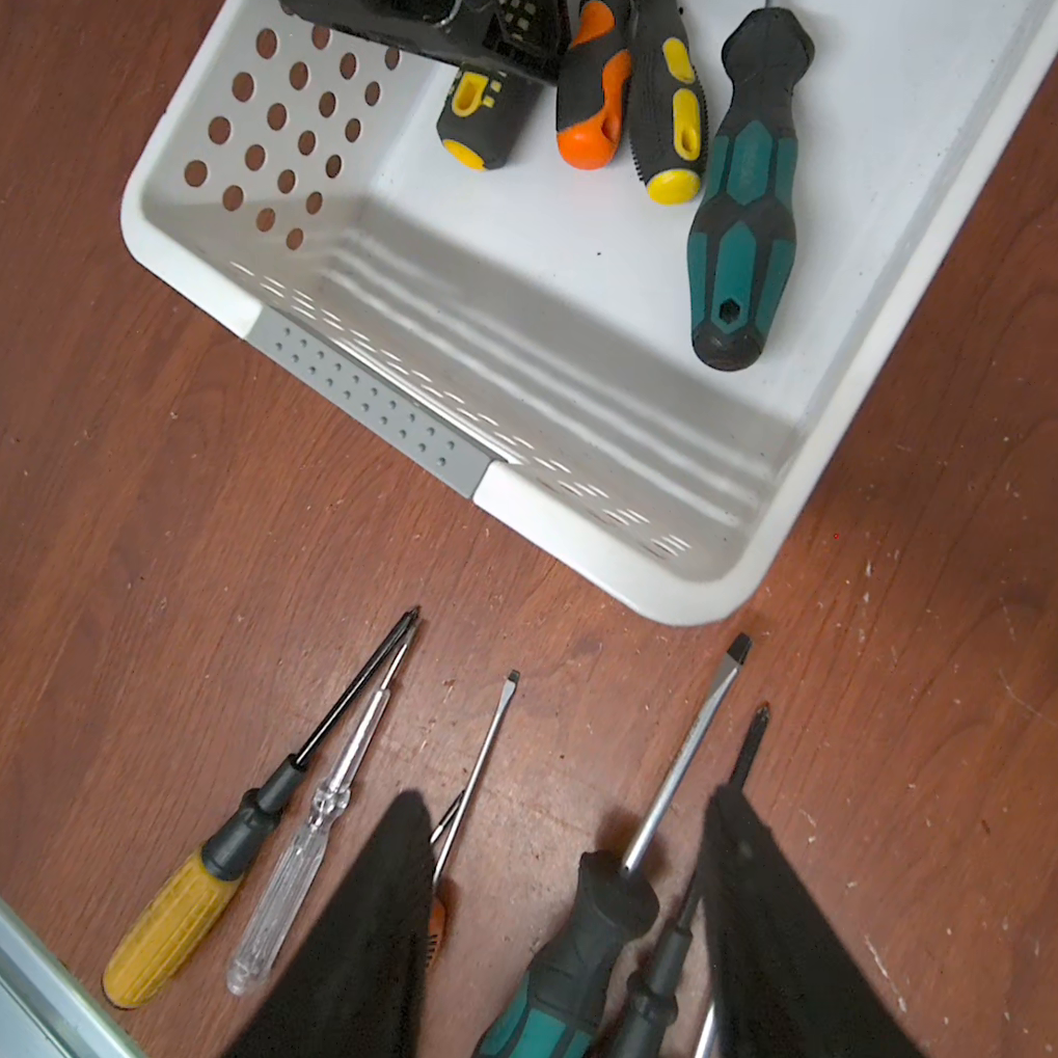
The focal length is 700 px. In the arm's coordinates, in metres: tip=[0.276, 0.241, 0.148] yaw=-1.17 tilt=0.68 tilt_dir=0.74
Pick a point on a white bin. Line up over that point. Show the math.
White bin: at (587, 530)
Spot straight below the gripper: (676, 668)
Offset right in the picture ≈ -0.009 m
Offset up in the picture ≈ 0.040 m
Picture right, in the arm's axes = (cos(yaw), sin(yaw)) = (cos(-1.17), sin(-1.17)) = (0.390, -0.921)
Picture up, in the arm's axes = (-sin(yaw), cos(yaw)) = (0.921, 0.390)
Move = offset right * picture right + offset up * picture up = -0.009 * (0.390, -0.921) + 0.040 * (0.921, 0.390) = (0.033, 0.024) m
New position = tip + move = (0.276, 0.241) + (0.033, 0.024) = (0.309, 0.265) m
Length of the move = sqrt(0.033^2 + 0.024^2) = 0.041 m
Already lined up (within 0.02 m)? 0.041 >= 0.02, so no
